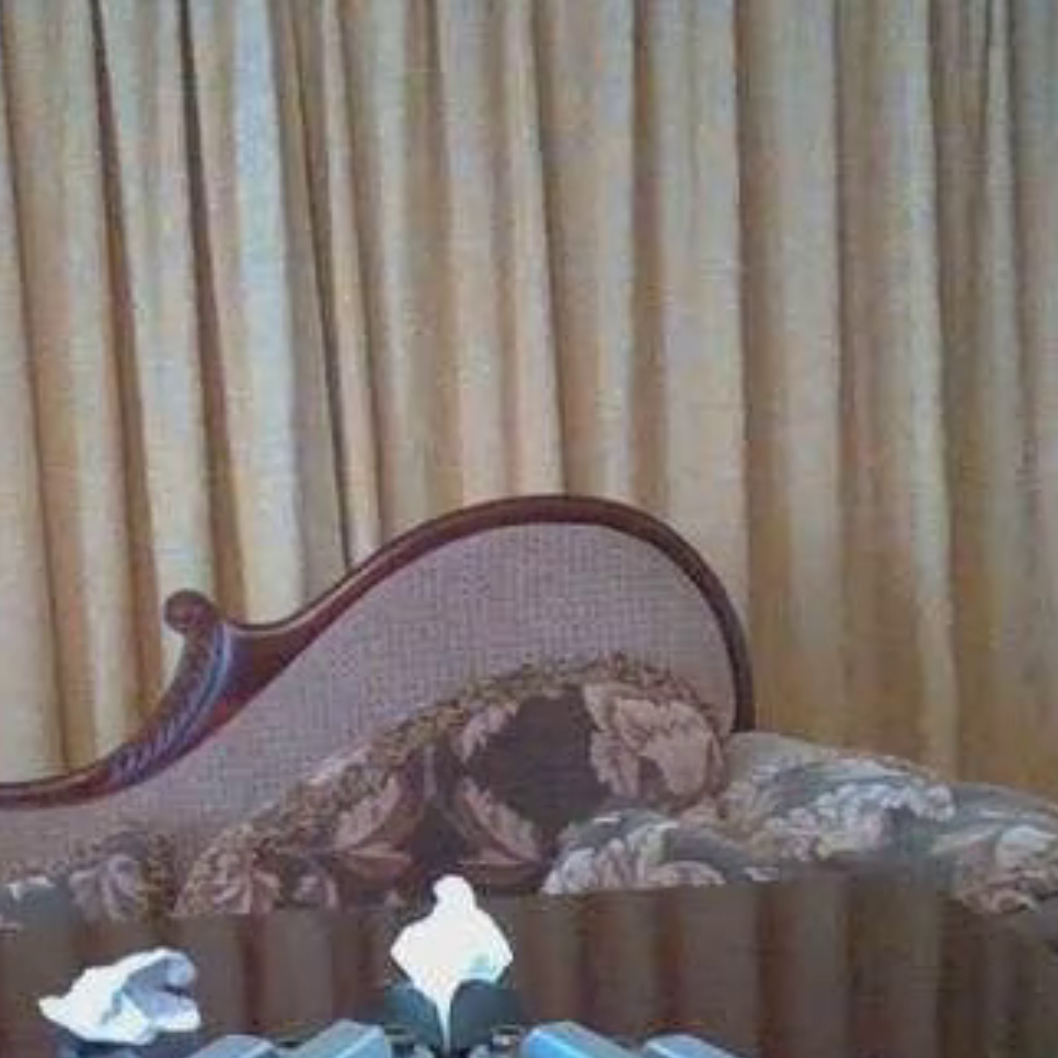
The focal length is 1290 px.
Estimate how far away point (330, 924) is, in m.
0.668
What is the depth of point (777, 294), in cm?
237.5
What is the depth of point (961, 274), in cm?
237.7
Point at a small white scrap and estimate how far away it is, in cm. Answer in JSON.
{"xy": [133, 1000], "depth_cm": 51.7}
